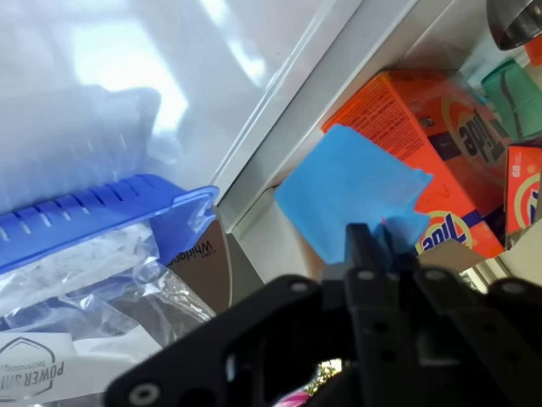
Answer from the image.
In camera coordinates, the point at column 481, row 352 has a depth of 3.5 inches.
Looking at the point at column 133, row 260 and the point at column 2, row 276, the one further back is the point at column 133, row 260.
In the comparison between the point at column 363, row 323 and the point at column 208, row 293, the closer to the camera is the point at column 363, row 323.
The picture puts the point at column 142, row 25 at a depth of 9.4 inches.
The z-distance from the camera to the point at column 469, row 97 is 23.2 inches.
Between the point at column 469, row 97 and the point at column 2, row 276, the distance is 21.3 inches.
